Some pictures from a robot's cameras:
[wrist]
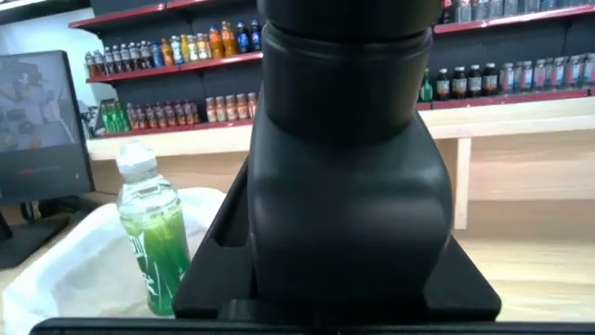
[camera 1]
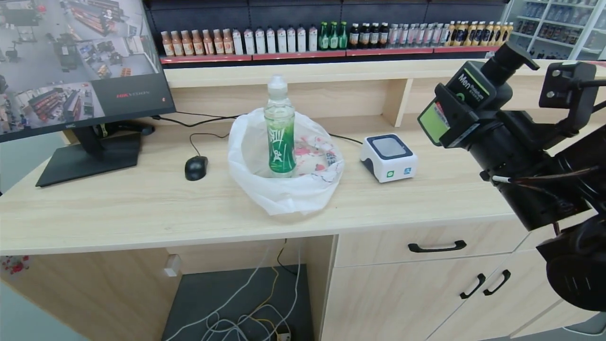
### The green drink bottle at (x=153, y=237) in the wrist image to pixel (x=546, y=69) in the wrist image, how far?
Roughly 7.1 ft in a straight line.

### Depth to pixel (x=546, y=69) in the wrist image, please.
5.5 ft, roughly.

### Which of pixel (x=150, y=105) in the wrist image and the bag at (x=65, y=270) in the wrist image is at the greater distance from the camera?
Probably pixel (x=150, y=105) in the wrist image.

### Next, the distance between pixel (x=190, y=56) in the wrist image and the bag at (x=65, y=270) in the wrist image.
approx 6.6 ft

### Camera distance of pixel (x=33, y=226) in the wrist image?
That's 2.4 ft.

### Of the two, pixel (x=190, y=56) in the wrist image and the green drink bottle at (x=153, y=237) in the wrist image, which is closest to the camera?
The green drink bottle at (x=153, y=237) in the wrist image sits closer.

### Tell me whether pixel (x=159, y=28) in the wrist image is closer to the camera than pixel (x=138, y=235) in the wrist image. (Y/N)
N

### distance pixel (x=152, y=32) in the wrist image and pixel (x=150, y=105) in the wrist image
Around 1.7 ft, point to point.

